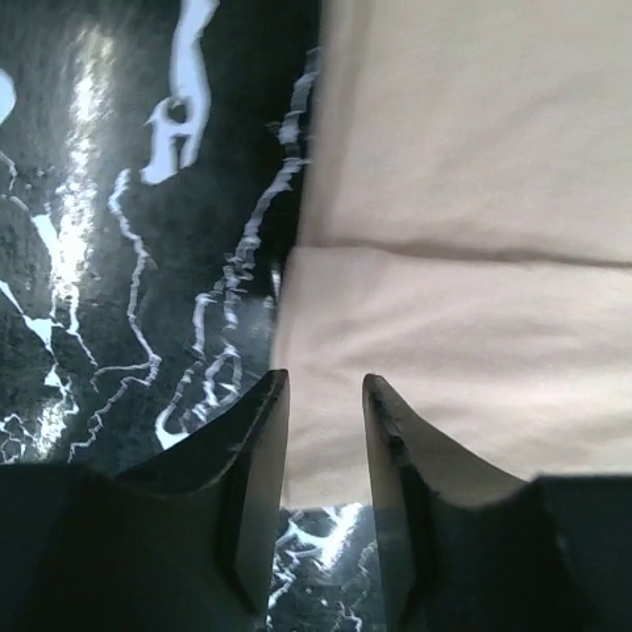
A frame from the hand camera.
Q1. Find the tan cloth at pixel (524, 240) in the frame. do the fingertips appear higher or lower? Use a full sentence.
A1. The fingertips are lower in the frame.

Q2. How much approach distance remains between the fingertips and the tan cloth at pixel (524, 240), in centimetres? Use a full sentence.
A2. Measured along the approach axis, the fingertips are short of the tan cloth at pixel (524, 240) by 5.2 centimetres.

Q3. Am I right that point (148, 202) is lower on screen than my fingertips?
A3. No.

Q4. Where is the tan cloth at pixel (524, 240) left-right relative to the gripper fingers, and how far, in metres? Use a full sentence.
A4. For the fingers to line up with the tan cloth at pixel (524, 240), the hand should shift 0.067 metres right.

